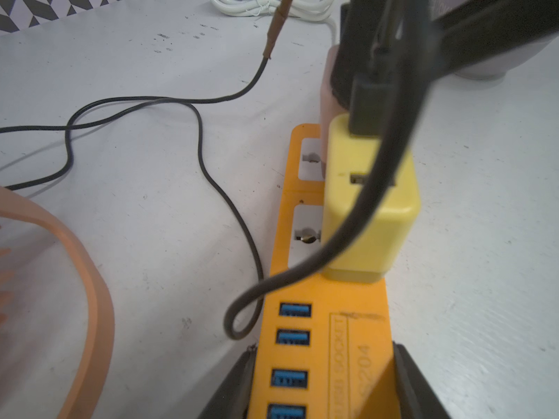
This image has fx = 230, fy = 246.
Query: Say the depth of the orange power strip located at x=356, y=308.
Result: Depth: 3.5 in.
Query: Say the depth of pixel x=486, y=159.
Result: Depth: 6.8 in.
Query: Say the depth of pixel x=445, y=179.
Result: Depth: 6.4 in.
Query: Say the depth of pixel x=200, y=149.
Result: Depth: 7.4 in.
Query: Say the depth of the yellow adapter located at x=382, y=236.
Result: Depth: 2.8 in.
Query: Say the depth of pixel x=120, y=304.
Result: Depth: 5.0 in.
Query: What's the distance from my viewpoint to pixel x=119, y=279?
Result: The depth is 5.3 in.
